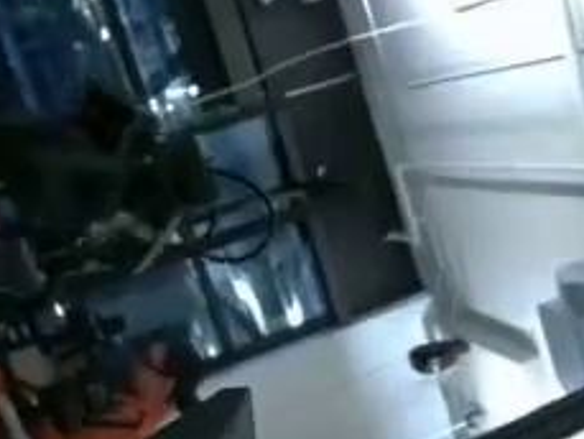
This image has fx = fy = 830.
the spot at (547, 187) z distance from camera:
153 in
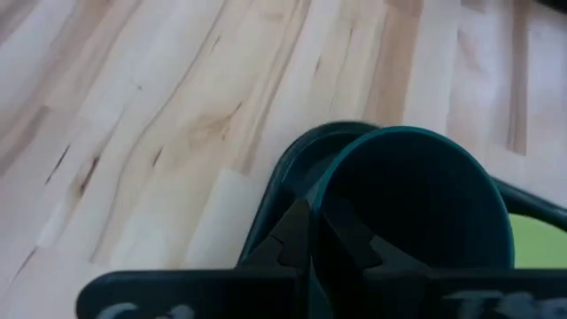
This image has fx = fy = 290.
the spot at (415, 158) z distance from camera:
5 in
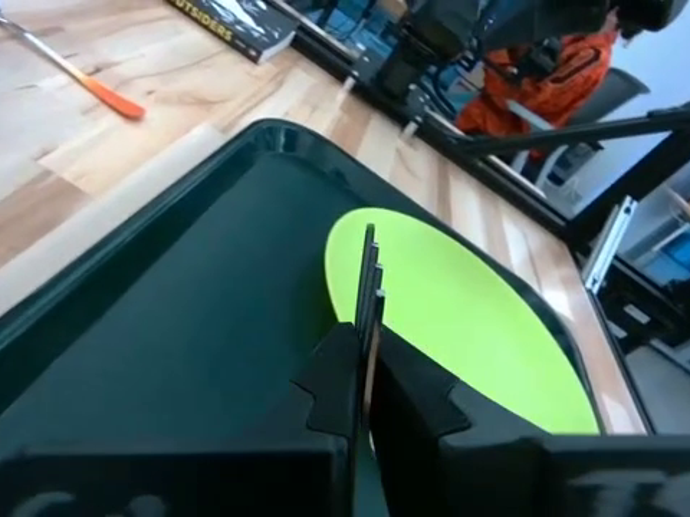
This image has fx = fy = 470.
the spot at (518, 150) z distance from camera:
27 in
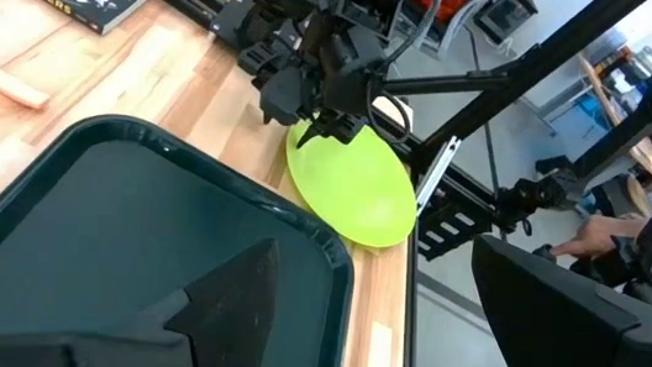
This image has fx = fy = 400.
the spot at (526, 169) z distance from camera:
136 in
